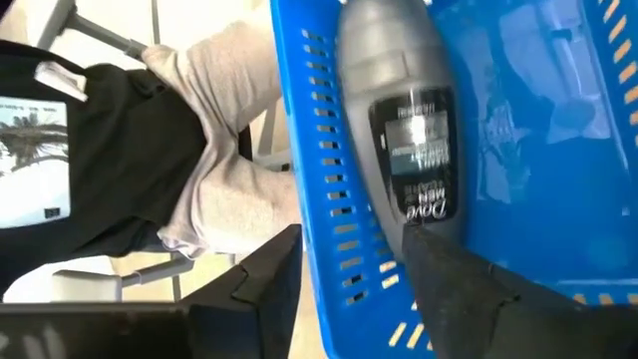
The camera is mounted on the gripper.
Operator: Give me the side offset to the blue basket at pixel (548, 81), measured from the fingertips.
[A] left: 7.4 centimeters [B] right: 7.4 centimeters
Robot: B
Operator: For this image, determine the depth of the blue basket.
[A] 36.4 centimeters [B] 20.8 centimeters [C] 11.9 centimeters [D] 6.8 centimeters
Robot: C
Operator: I'd like to know the vertical offset, gripper frame, from my fingers' line to the blue basket.
[A] up: 4.9 centimeters [B] down: 4.9 centimeters
Robot: A
